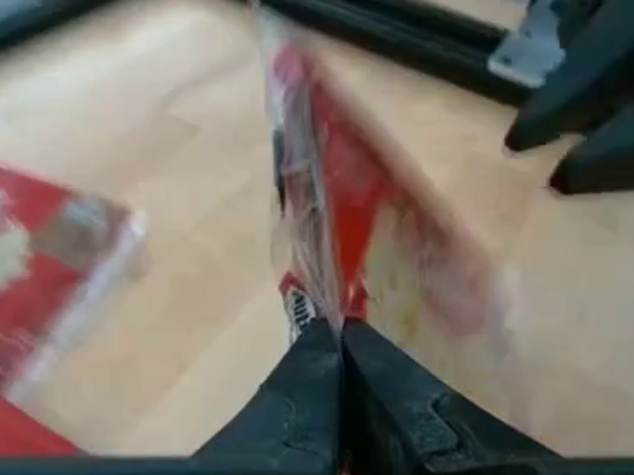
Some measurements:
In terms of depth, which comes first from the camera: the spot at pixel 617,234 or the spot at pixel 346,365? spot at pixel 346,365
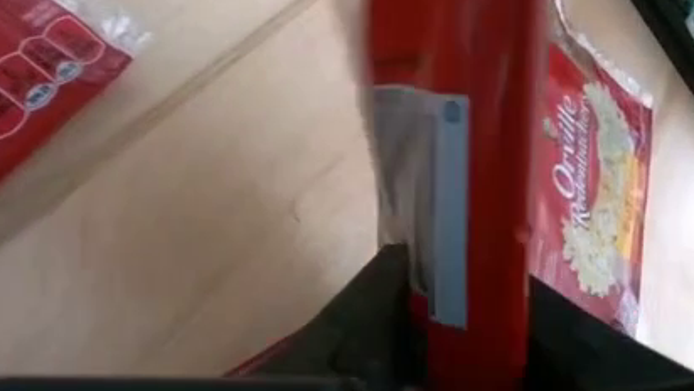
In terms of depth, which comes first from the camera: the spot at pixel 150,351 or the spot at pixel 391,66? spot at pixel 391,66
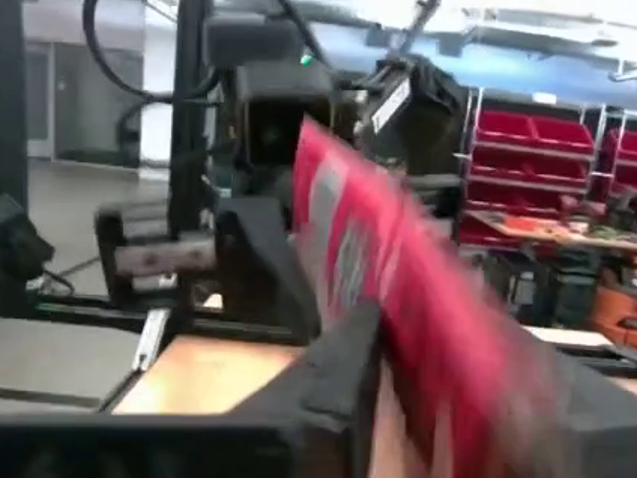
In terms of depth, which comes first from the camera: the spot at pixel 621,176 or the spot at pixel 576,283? spot at pixel 576,283
